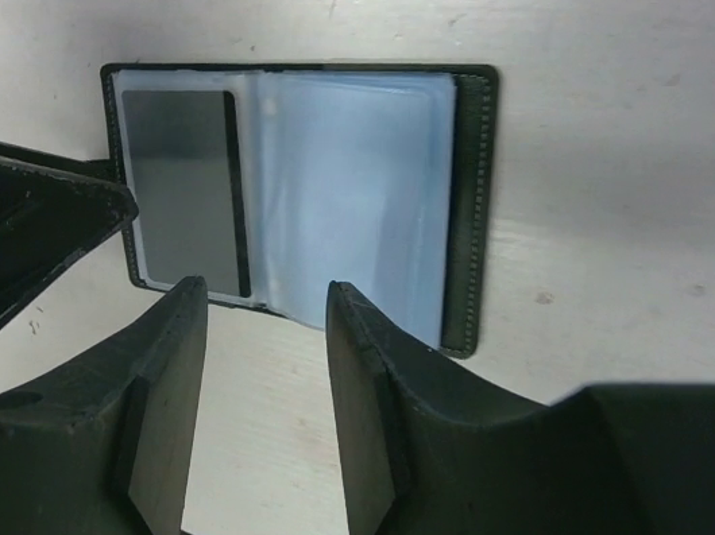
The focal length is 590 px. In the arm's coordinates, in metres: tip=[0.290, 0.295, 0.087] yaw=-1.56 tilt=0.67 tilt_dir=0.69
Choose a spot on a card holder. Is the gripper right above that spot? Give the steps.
Card holder: pixel (302, 170)
Going straight down, the gripper lands at: (355, 204)
Gap right in the picture ≈ -0.021 m
Gap up in the picture ≈ 0.009 m
Picture right, in the arm's axes = (cos(yaw), sin(yaw)) = (cos(-1.56), sin(-1.56)) = (0.011, -1.000)
Picture up, in the arm's axes = (-sin(yaw), cos(yaw)) = (1.000, 0.011)
Move = gap right × picture right + gap up × picture up = -0.021 × (0.011, -1.000) + 0.009 × (1.000, 0.011) = (0.009, 0.021) m
New position = tip + move = (0.290, 0.295) + (0.009, 0.021) = (0.299, 0.316) m
Distance to move = √(0.009² + 0.021²) = 0.023 m
Lined up (within 0.02 m)? 0.023 ≥ 0.02, so no
